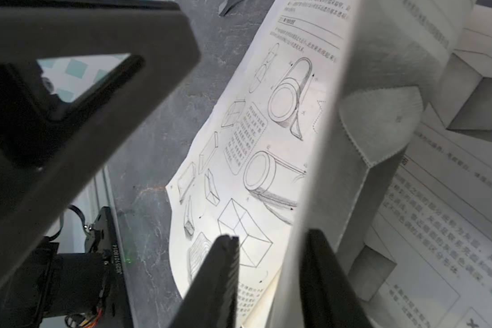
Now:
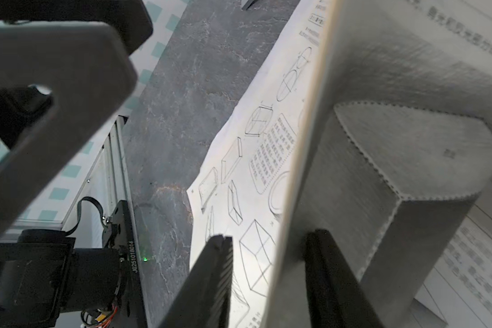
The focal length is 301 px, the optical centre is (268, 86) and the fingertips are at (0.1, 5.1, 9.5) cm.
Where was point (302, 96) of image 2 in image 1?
[270, 85]
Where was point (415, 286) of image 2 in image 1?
[364, 230]
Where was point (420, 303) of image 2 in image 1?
[372, 249]
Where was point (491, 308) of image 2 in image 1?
[428, 244]
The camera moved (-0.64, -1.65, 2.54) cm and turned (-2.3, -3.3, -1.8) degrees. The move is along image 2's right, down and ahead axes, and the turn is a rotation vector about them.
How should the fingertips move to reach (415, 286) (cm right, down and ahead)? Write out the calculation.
Same point in image 1: (364, 230)
Lens distortion: small
Without the rotation = (364, 230) rotated by (2.3, 3.3, 1.8) degrees = (377, 221)
Shift in y = 221 - 286 = -65 px
Pixels from centre = 221 - 86 = 135 px
Depth = (focal length * move down - pixels from centre * move ahead) / shift = (301 * (-1.65) - 135 * 2.54) / (-65) = (-496.65 - 342.9) / (-65) = -839.55 / (-65) = 12.9 cm
Right of the camera: about 6.3 cm
Down from the camera: about 8.0 cm
From the fingertips = (right, down, depth) - fingertips = (6.3, 8.0, 12.9) - (0.1, 5.1, 9.5) = (6.2, 2.9, 3.4) cm
Would the fingertips close on that exact spot? no
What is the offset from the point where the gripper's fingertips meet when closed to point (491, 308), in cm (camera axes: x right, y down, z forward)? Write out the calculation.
Same point in image 1: (428, 244)
Lens distortion: small
Without the rotation = (428, 244) rotated by (2.3, 3.3, 1.8) degrees = (442, 239)
Shift in y = 239 - 308 = -69 px
Pixels from centre = 239 - 86 = 153 px
Depth = (focal length * move down - pixels from centre * move ahead) / shift = (301 * (-1.65) - 153 * 2.54) / (-69) = (-496.65 - 388.62) / (-69) = -885.27 / (-69) = 12.8 cm
Right of the camera: about 9.5 cm
Down from the camera: about 8.8 cm
From the fingertips = (right, down, depth) - fingertips = (9.5, 8.8, 12.8) - (0.1, 5.1, 9.5) = (9.4, 3.7, 3.3) cm
Would the fingertips close on that exact spot? no
